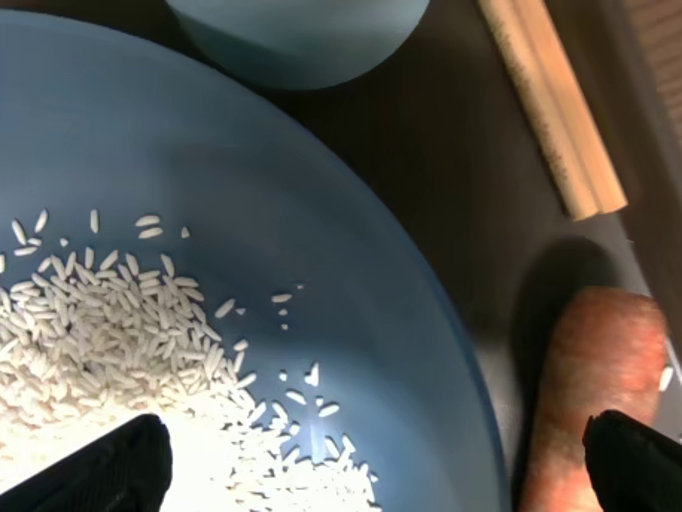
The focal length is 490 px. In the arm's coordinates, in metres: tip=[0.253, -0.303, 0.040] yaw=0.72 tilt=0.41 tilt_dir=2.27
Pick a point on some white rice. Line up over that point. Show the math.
White rice: pixel (90, 357)
Spot straight below the gripper: (368, 392)
Error right in the picture ≈ -0.076 m
Error up in the picture ≈ 0.007 m
Picture right, in the arm's axes = (cos(yaw), sin(yaw)) = (cos(0.72), sin(0.72)) = (0.752, 0.659)
Picture up, in the arm's axes = (-sin(yaw), cos(yaw)) = (-0.659, 0.752)
Move = error right * picture right + error up * picture up = -0.076 * (0.752, 0.659) + 0.007 * (-0.659, 0.752) = (-0.062, -0.045) m
Goal = tip + move = (0.253, -0.303) + (-0.062, -0.045) = (0.191, -0.348) m
Length of the move = sqrt((-0.062)^2 + (-0.045)^2) = 0.077 m
Lined up before moving (within 0.02 m)? 0.077 >= 0.02, so no
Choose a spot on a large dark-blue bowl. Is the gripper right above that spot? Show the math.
Large dark-blue bowl: pixel (343, 224)
Spot straight below the gripper: (368, 392)
Error right in the picture ≈ -0.006 m
Error up in the picture ≈ 0.042 m
Picture right, in the arm's axes = (cos(yaw), sin(yaw)) = (cos(0.72), sin(0.72)) = (0.752, 0.659)
Picture up, in the arm's axes = (-sin(yaw), cos(yaw)) = (-0.659, 0.752)
Move = error right * picture right + error up * picture up = -0.006 * (0.752, 0.659) + 0.042 * (-0.659, 0.752) = (-0.032, 0.028) m
Goal = tip + move = (0.253, -0.303) + (-0.032, 0.028) = (0.221, -0.275) m
Length of the move = sqrt((-0.032)^2 + 0.028^2) = 0.043 m
Lined up (within 0.02 m)? 0.043 >= 0.02, so no
